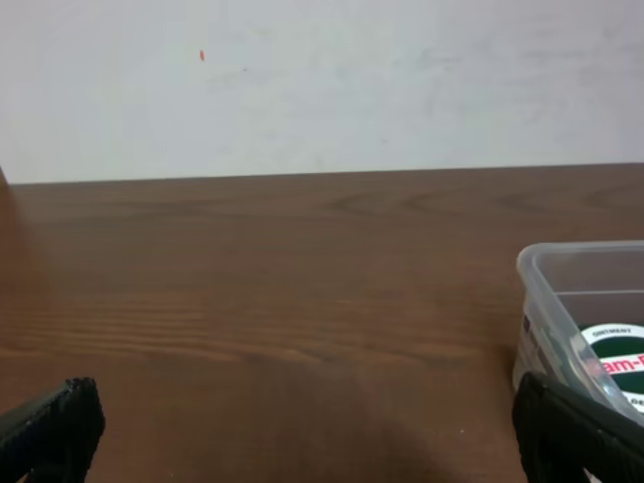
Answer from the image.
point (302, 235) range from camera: 48.2 cm
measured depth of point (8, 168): 65.0 cm
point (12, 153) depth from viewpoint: 63.7 cm
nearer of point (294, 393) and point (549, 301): point (549, 301)
